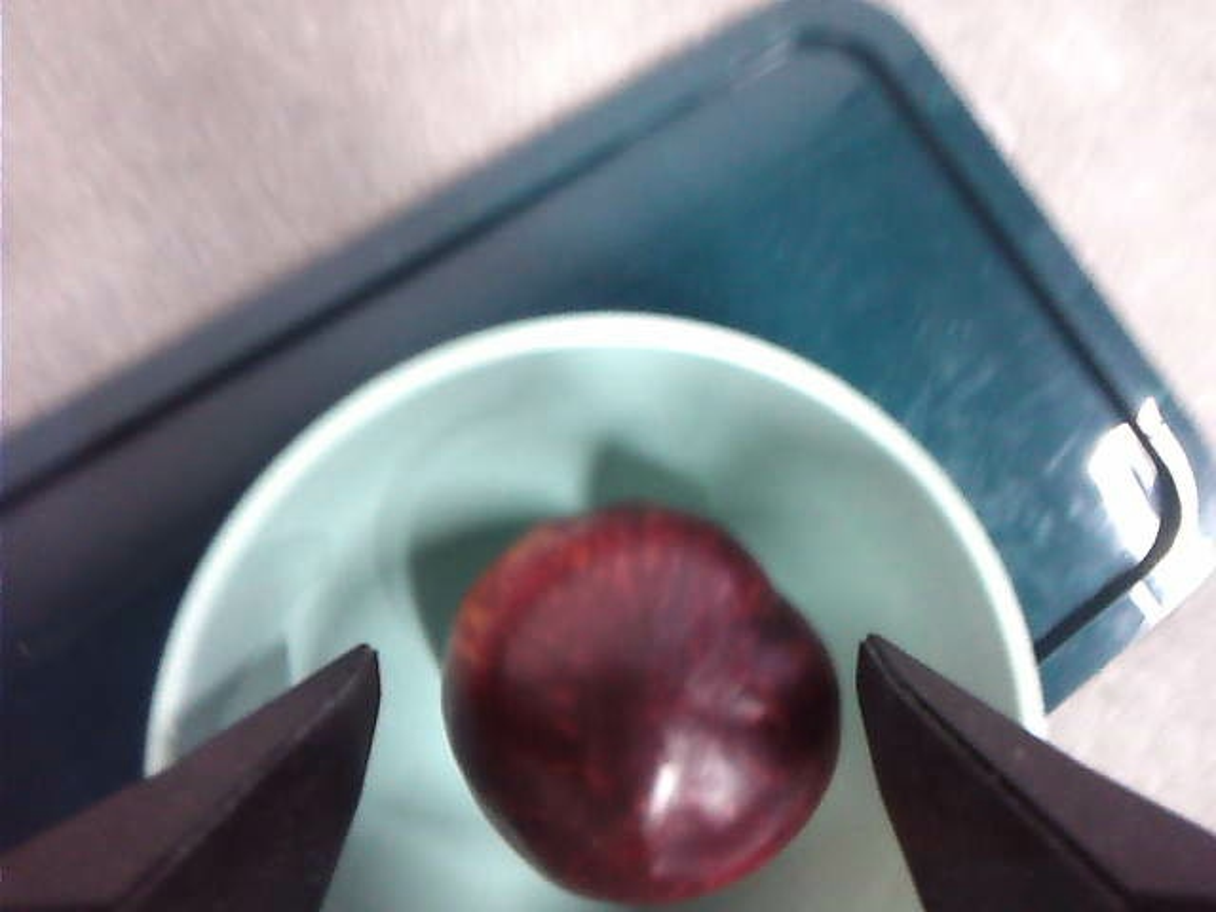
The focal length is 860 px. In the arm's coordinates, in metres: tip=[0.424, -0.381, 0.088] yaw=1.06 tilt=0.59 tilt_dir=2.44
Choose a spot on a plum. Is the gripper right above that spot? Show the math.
Plum: pixel (645, 726)
Going straight down, the gripper lands at: (629, 664)
Offset right in the picture ≈ 0.001 m
Offset up in the picture ≈ -0.008 m
Picture right, in the arm's axes = (cos(yaw), sin(yaw)) = (cos(1.06), sin(1.06)) = (0.489, 0.872)
Picture up, in the arm's axes = (-sin(yaw), cos(yaw)) = (-0.872, 0.489)
Move = offset right × picture right + offset up × picture up = 0.001 × (0.489, 0.872) + (-0.008) × (-0.872, 0.489) = (0.007, -0.003) m
Target = tip + move = (0.424, -0.381) + (0.007, -0.003) = (0.431, -0.384) m
Length of the move = √(0.007² + (-0.003)²) = 0.008 m
Lined up (within 0.02 m)? 0.008 < 0.02, so yes
